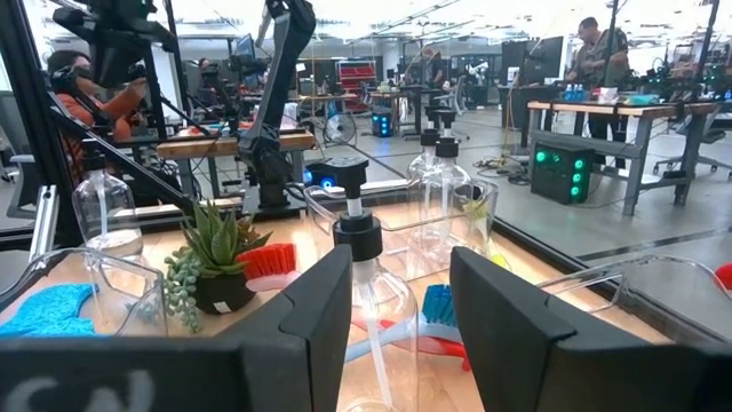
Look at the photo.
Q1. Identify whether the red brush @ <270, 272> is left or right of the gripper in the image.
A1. Left

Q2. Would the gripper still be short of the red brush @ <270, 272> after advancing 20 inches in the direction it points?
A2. No

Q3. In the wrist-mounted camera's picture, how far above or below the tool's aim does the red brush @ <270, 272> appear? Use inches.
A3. Down 5.9 inches

